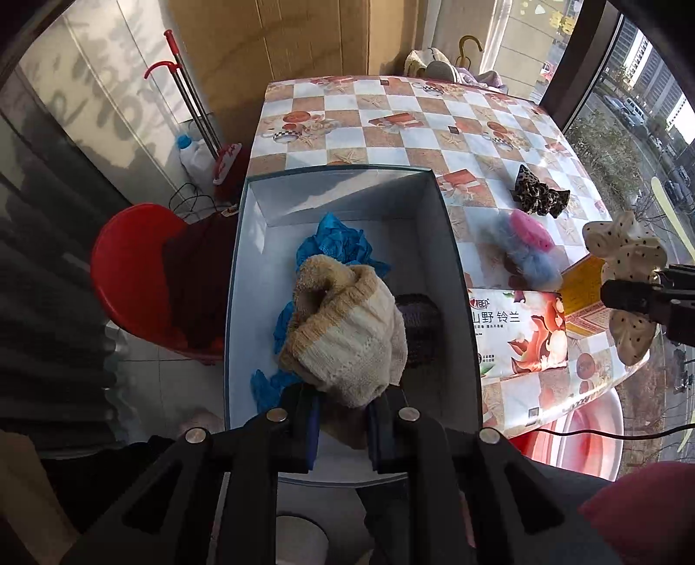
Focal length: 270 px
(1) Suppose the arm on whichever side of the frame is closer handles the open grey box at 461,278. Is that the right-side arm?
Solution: yes
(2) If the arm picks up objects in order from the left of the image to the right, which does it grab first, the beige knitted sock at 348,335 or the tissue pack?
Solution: the beige knitted sock
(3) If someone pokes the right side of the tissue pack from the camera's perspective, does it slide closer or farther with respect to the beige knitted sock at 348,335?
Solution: closer
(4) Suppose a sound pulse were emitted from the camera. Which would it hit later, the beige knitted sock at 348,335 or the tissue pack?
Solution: the tissue pack
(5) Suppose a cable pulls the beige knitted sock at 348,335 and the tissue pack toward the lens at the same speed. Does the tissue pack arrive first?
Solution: no
